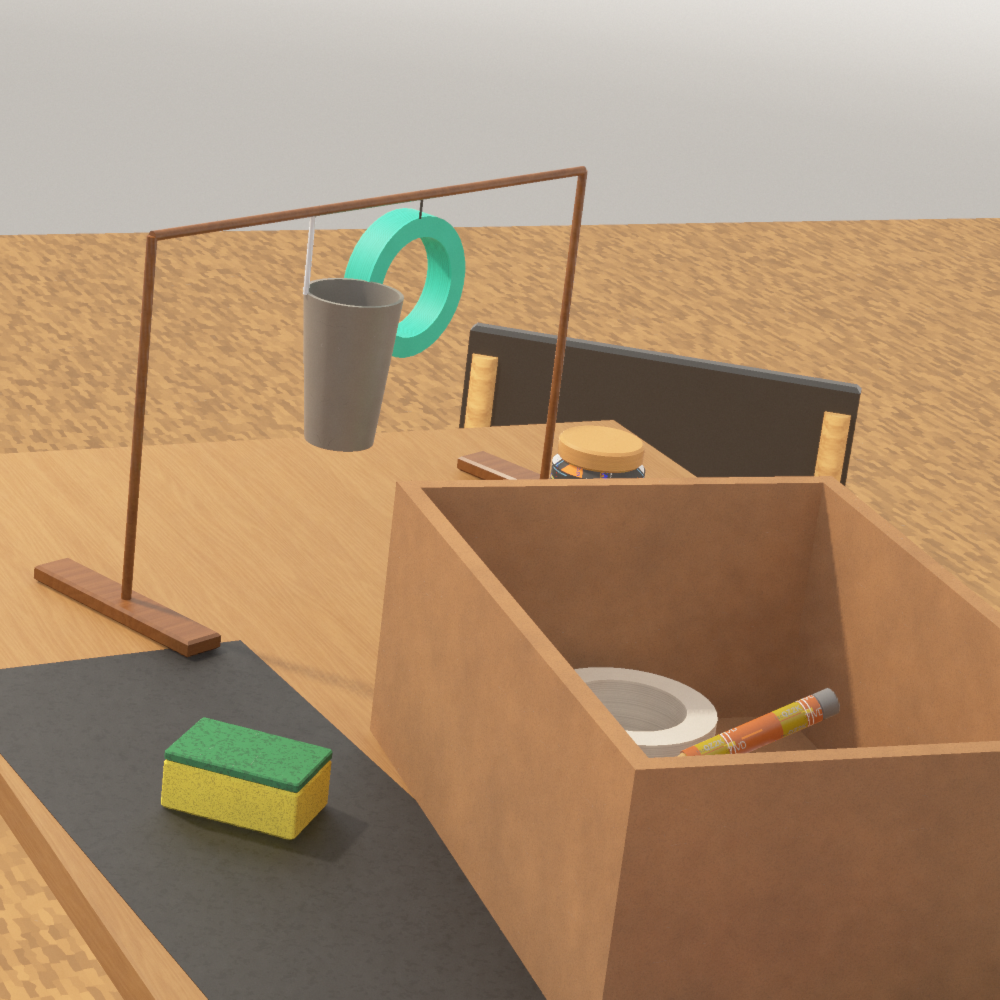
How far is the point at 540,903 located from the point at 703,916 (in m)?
0.113

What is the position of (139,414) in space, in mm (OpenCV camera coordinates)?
(-240, -57, 1828)

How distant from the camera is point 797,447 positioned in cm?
290.8

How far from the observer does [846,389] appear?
2879 millimetres

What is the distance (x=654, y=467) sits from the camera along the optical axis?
229.9 cm

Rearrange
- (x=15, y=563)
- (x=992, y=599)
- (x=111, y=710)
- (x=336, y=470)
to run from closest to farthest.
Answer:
(x=111, y=710)
(x=15, y=563)
(x=336, y=470)
(x=992, y=599)

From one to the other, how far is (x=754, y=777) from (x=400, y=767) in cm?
37.6

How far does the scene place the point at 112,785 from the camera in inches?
64.52

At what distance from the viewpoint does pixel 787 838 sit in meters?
1.391

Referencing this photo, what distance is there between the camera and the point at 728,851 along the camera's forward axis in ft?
4.532

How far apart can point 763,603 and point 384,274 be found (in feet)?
1.258

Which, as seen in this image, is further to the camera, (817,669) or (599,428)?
(599,428)

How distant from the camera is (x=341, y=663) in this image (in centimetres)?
184.7

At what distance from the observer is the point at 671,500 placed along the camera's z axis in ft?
5.743

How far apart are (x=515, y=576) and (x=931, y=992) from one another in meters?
0.411

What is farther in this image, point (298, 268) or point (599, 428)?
point (298, 268)

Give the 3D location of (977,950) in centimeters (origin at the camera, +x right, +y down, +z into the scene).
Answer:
(25.4, 24.0, 145.9)
